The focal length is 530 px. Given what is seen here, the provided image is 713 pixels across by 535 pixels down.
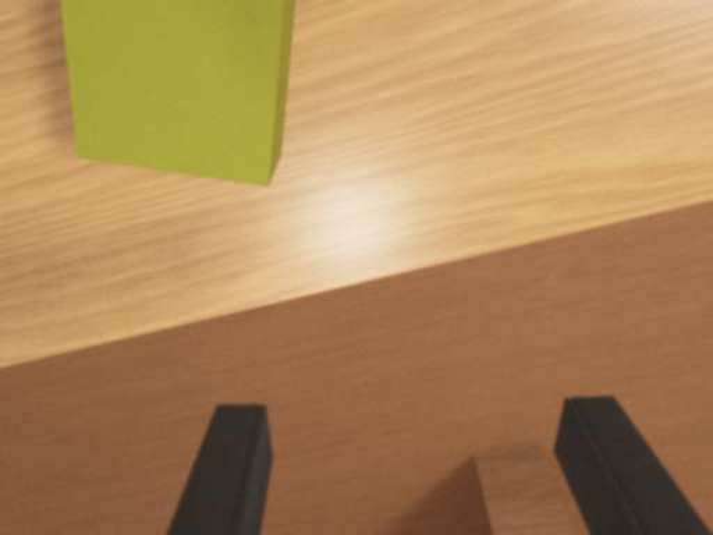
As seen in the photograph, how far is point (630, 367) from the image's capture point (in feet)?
4.05

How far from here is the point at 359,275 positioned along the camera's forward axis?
0.813 feet

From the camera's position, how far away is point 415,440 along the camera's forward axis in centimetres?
135.9

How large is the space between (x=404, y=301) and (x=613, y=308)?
45.9 centimetres

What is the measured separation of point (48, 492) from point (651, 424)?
1.62 m

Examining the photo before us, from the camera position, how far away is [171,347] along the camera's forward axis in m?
1.21

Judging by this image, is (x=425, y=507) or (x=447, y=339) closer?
(x=447, y=339)

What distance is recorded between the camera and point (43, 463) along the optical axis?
1.40 m

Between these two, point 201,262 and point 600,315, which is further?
point 600,315

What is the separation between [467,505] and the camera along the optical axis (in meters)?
1.49

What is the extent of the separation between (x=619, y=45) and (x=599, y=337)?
112.0 centimetres

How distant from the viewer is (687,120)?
0.694 ft

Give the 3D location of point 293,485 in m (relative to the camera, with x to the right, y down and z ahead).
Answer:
(-0.174, 0.600, 1.446)

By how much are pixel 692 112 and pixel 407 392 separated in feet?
3.69

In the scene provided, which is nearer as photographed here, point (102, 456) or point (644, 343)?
point (644, 343)

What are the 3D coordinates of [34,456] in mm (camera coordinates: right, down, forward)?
(-852, 499, 1390)

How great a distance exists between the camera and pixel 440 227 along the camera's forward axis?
0.23 metres

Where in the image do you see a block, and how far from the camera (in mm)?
[181, 84], 169 mm
